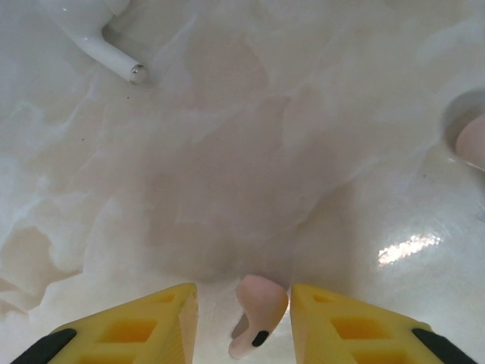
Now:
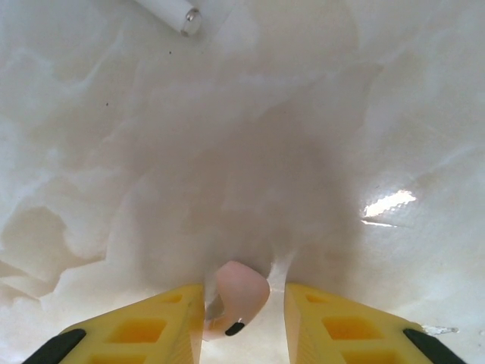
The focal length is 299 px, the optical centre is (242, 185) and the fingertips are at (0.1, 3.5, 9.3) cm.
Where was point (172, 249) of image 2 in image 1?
[137, 262]
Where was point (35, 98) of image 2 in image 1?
[30, 138]
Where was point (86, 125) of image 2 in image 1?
[67, 157]
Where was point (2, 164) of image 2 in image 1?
[3, 191]
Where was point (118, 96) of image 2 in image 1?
[91, 133]
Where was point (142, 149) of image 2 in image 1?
[109, 174]
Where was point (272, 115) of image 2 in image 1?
[207, 142]
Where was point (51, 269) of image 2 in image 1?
[38, 283]
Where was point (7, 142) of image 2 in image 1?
[7, 174]
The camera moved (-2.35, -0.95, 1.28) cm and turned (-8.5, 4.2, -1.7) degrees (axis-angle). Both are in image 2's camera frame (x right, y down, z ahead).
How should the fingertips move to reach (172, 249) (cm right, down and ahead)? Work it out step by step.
Same point in image 1: (137, 262)
Lens distortion: small
With the camera's turn undone = (137, 262) rotated by (8.5, -4.2, 1.7) degrees = (113, 214)
Disparity in x = 113 - 172 = -59 px
Pixels from centre = 113 - 242 = -129 px
Depth = (focal length * move right - pixels from centre * move ahead) / disparity = (299 * (-2.35) - (-129) * 1.28) / (-59) = (-702.65 - (-165.12)) / (-59) = -537.53 / (-59) = 9.1 cm
Right of the camera = (x - centre x) * depth / focal length = (172 - 242) * 9.1 / 299 = -2.1 cm
Down from the camera = (y - centre y) * depth / focal length = (249 - 185) * 9.1 / 299 = 1.9 cm
From the fingertips = (right, down, depth) - fingertips = (-2.1, 1.9, 9.1) - (0.1, 3.5, 9.3) = (-2.2, -1.6, -0.2) cm
Between the fingers? maybe
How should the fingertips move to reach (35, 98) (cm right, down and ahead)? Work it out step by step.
Same point in image 1: (30, 138)
Lens distortion: small
With the camera's turn undone = (30, 138) rotated by (8.5, -4.2, 1.7) degrees = (-12, 79)
Disparity in x = -12 - 35 = -47 px
Pixels from centre = -12 - 242 = -254 px
Depth = (focal length * move right - pixels from centre * move ahead) / disparity = (299 * (-2.35) - (-254) * 1.28) / (-47) = (-702.65 - (-325.12)) / (-47) = -377.53 / (-47) = 8.0 cm
Right of the camera = (x - centre x) * depth / focal length = (35 - 242) * 8.0 / 299 = -5.5 cm
Down from the camera = (y - centre y) * depth / focal length = (98 - 185) * 8.0 / 299 = -2.3 cm
From the fingertips = (right, down, depth) - fingertips = (-5.5, -2.3, 8.0) - (0.1, 3.5, 9.3) = (-5.6, -5.8, -1.3) cm
Between the fingers? no
